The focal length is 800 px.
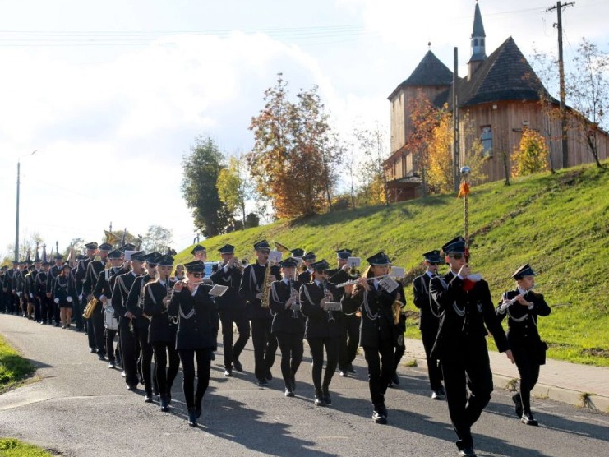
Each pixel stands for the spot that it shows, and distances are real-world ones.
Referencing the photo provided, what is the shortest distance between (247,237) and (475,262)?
90.3 ft

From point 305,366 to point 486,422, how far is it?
5.25m

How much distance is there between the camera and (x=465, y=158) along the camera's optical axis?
47.8 meters

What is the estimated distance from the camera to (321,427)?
8645 mm

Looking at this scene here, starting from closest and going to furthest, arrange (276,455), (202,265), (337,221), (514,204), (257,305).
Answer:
1. (276,455)
2. (202,265)
3. (257,305)
4. (514,204)
5. (337,221)

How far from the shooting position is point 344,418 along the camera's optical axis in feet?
30.1

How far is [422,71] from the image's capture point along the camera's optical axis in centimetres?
6865

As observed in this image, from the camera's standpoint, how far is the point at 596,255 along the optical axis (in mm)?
22076

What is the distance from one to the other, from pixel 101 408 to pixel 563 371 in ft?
23.1

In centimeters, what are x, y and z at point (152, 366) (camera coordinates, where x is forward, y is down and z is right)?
(1293, 225, -247)

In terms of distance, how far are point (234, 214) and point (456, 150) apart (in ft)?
123

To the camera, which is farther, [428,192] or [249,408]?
[428,192]

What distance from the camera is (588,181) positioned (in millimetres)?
29955

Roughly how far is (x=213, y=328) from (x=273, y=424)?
131 centimetres

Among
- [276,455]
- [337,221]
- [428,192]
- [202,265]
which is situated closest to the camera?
[276,455]

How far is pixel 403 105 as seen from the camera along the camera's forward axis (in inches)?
2658

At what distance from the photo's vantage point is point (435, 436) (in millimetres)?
8293

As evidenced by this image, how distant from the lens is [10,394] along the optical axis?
11409mm

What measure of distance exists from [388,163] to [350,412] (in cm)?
4604

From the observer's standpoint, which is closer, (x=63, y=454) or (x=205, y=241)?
(x=63, y=454)

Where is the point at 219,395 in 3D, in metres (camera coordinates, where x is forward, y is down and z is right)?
(10.83, 2.27, -1.16)

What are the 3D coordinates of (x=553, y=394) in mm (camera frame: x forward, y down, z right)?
(10913, 2273, 3401)

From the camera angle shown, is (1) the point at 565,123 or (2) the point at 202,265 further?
(1) the point at 565,123
